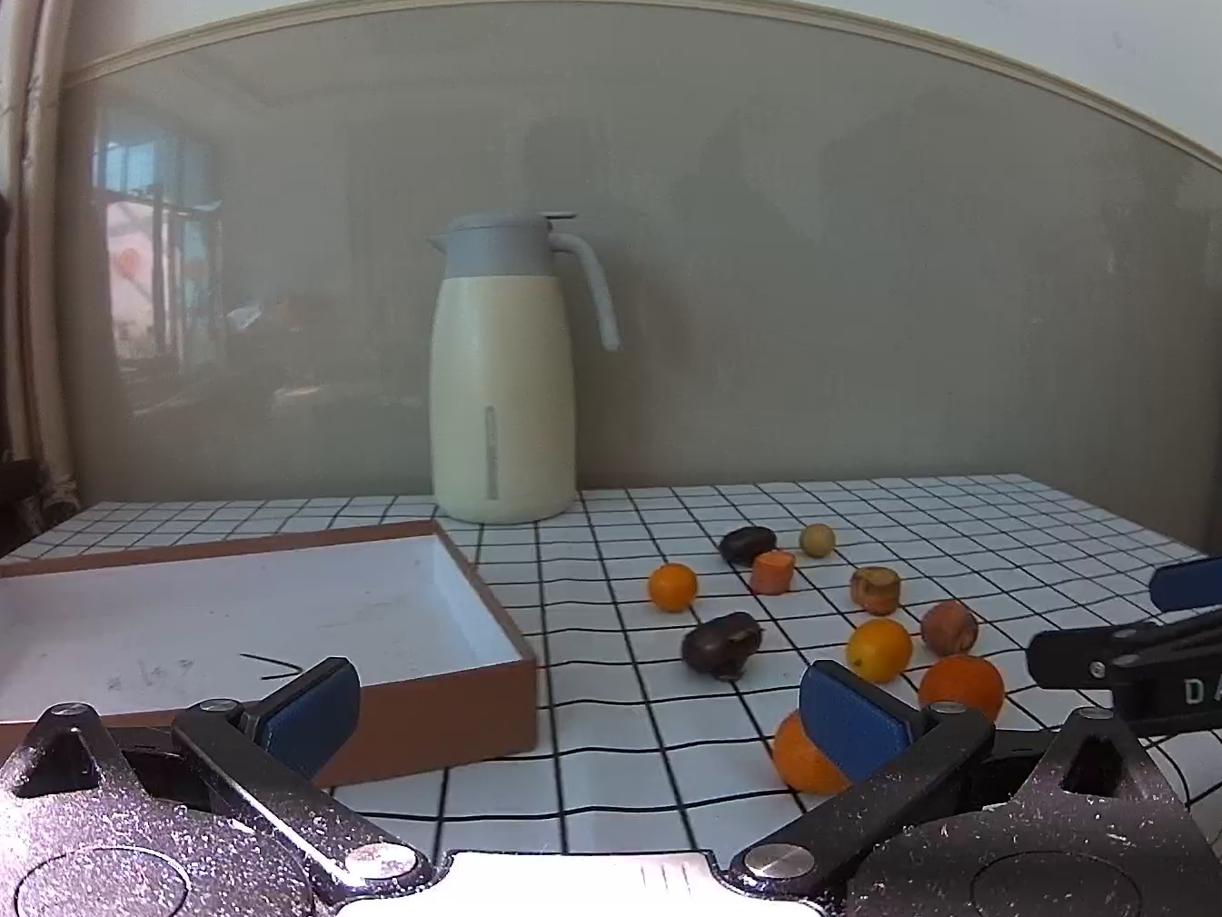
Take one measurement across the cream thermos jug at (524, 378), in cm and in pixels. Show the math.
Real size ≈ 26.6 cm
Opposite edges: (524, 214), (524, 520)
Apparent size = 520 - 214 = 306 px
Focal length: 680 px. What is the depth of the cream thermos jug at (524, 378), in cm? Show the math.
Distance = focal length · real size / apparent size = 680 · 26.6 / 306 = 59.1 cm
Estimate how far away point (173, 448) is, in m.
0.688
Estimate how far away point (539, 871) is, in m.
0.060
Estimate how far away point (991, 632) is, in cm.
36.8
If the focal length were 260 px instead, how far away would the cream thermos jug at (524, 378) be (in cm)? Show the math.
Distance = focal length · real size / apparent size = 260 · 26.6 / 306 = 22.6 cm
